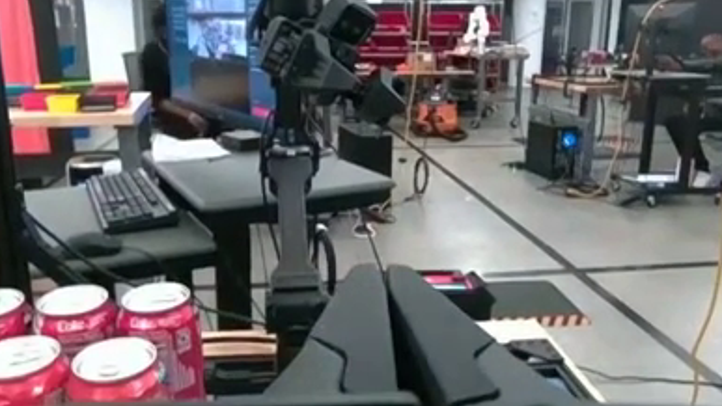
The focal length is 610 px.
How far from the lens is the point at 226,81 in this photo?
4.477 ft

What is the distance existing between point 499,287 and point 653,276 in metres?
0.91

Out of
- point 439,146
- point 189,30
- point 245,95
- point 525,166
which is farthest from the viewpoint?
point 439,146

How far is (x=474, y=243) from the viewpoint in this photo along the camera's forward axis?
381.8 centimetres

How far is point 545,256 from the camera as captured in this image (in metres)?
3.66

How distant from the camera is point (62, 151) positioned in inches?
104.04

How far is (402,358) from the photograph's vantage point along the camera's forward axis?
0.09 m

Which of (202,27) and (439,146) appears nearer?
(202,27)

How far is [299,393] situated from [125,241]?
3.903 feet

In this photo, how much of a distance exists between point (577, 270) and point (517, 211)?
1008mm

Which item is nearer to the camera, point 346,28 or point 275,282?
point 346,28

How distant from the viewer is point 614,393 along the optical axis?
2.34m

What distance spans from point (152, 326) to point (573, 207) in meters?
4.45

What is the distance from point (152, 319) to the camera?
1.494 feet

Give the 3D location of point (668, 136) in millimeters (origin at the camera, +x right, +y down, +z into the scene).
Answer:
(2596, -563, 5234)

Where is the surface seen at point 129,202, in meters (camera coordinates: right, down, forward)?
(-0.508, -0.002, 1.302)

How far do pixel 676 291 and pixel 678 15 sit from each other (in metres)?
3.25

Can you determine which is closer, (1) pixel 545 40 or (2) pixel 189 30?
(2) pixel 189 30

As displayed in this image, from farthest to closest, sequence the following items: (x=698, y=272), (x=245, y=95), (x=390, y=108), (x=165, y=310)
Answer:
1. (x=698, y=272)
2. (x=245, y=95)
3. (x=390, y=108)
4. (x=165, y=310)

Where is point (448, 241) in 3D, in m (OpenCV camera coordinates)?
(0.543, 0.238, 3.843)

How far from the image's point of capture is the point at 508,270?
11.217ft

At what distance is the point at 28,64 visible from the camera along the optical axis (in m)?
3.60

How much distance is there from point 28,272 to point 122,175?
83.5 cm
